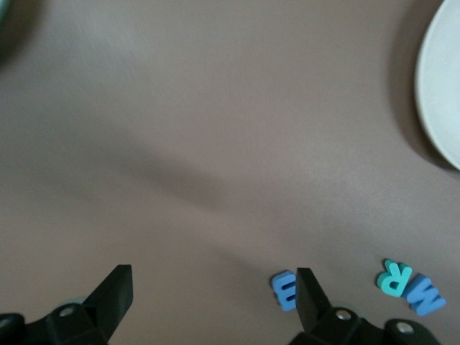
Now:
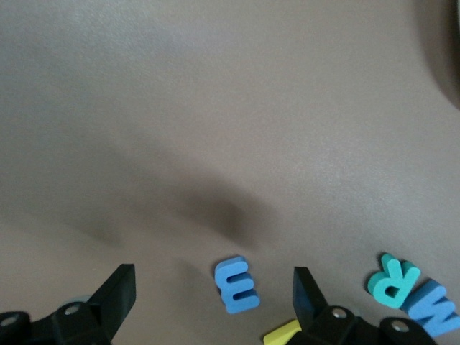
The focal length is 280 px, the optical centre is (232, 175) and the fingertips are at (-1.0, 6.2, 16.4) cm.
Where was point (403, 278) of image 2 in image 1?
[401, 275]
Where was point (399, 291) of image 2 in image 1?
[399, 284]
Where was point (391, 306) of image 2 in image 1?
[394, 295]
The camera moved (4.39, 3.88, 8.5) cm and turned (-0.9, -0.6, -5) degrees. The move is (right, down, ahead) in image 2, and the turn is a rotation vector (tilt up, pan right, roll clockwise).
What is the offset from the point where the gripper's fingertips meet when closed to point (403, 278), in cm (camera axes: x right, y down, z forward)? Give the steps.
Match in image 1: (401, 275)
Lens distortion: small
Without the rotation = (401, 275) rotated by (0.9, 0.6, 5) degrees = (395, 285)
Disparity in x = 395 - 403 = -8 px, too small to triangulate
Depth by eye ~ 19.1 cm
Right of the camera ~ 11.8 cm
Down from the camera ~ 7.1 cm
Offset = (right, down, depth) - fingertips = (11.8, 7.1, 19.1) - (-1.0, 6.2, 16.4) = (12.8, 0.9, 2.7) cm
Would closing now pinch that exact spot? no
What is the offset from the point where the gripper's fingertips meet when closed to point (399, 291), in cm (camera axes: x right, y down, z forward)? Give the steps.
Match in image 1: (399, 284)
Lens distortion: small
Without the rotation = (399, 284) rotated by (0.9, 0.6, 5) degrees = (392, 294)
Disparity in x = 392 - 399 = -7 px, too small to triangulate
Depth by eye ~ 19.3 cm
Right of the camera ~ 11.7 cm
Down from the camera ~ 8.1 cm
Offset = (right, down, depth) - fingertips = (11.7, 8.1, 19.3) - (-1.0, 6.2, 16.4) = (12.7, 1.9, 2.9) cm
Would closing now pinch that exact spot? no
